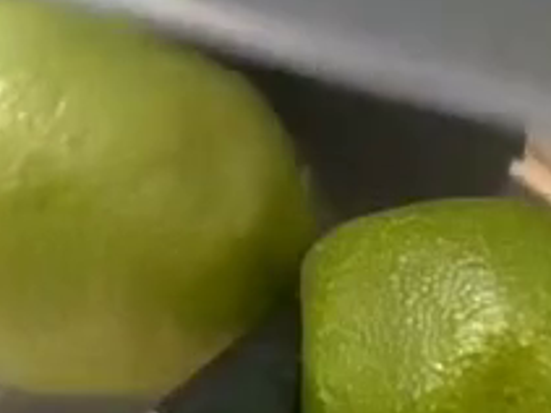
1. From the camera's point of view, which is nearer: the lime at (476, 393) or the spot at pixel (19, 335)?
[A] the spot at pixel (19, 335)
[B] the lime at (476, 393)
B
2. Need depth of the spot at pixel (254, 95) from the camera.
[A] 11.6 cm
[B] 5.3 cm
A
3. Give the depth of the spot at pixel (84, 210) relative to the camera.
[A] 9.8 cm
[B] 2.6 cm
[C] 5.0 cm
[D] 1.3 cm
A
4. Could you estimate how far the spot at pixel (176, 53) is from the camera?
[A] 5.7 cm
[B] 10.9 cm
B
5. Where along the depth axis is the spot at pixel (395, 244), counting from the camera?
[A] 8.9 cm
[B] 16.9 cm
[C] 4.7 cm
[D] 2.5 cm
A
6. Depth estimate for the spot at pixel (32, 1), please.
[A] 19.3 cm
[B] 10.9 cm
B
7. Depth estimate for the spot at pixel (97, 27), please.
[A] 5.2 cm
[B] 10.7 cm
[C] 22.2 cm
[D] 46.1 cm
B
